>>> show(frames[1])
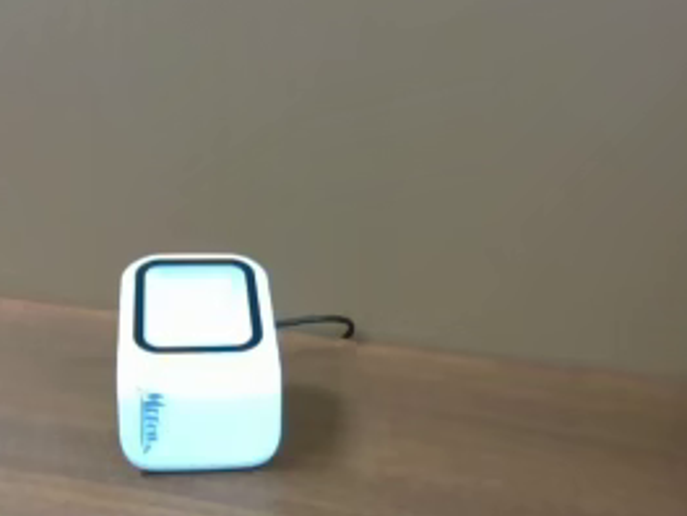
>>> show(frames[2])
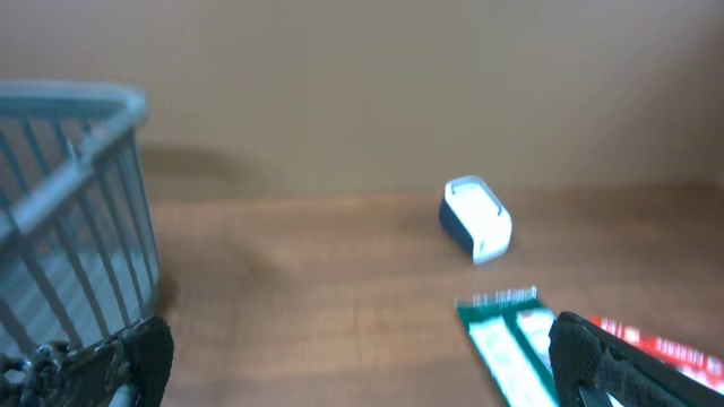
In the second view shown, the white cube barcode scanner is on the right.
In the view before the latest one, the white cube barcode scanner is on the left.
